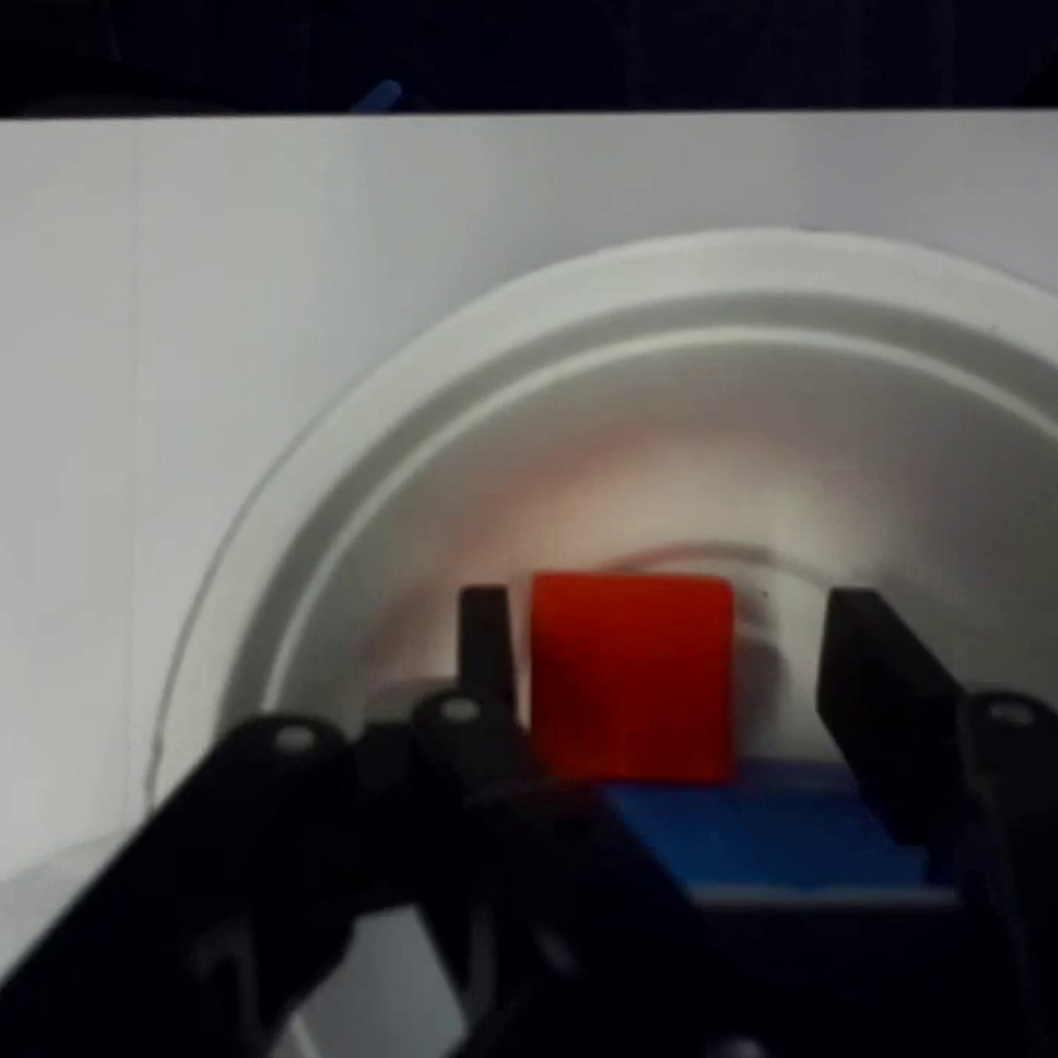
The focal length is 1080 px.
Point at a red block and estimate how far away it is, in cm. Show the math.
Location: (632, 634)
Endpoints: (631, 576), (631, 779)
Span in pixels = 779 - 576 = 203 px
Real span: about 3.2 cm
Depth = focal length * real span / span in pixels = 1080 * 3.2 / 203 = 17.0 cm
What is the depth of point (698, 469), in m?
0.189
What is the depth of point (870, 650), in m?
0.147
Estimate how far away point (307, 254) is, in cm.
20.5
